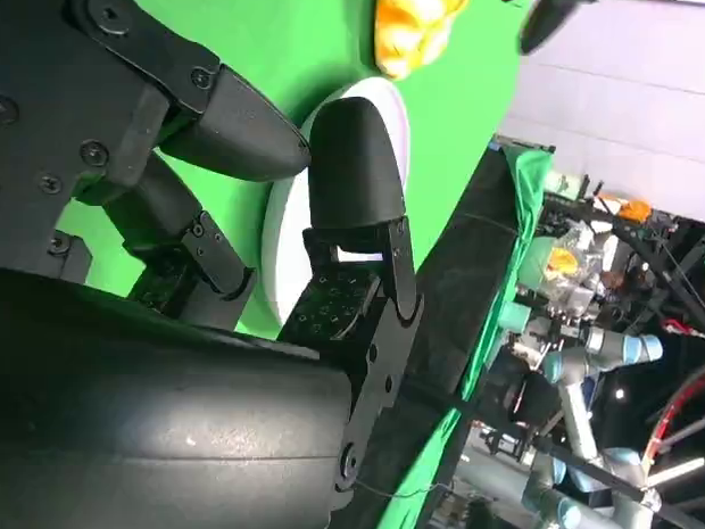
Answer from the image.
- Need to know the nearer one: the point at x=91, y=224 or the point at x=423, y=18.
a: the point at x=91, y=224 b: the point at x=423, y=18
- a
- Tell me the distance from the viewpoint to the point at x=76, y=208.
a: 0.309 m b: 0.158 m c: 0.221 m
- b
- Can you tell how far the point at x=416, y=13 is from the camera?
a: 0.268 m b: 0.128 m
- a
- What's the camera's distance to the point at x=400, y=42?
a: 0.431 m b: 0.118 m c: 0.280 m d: 0.181 m
- c
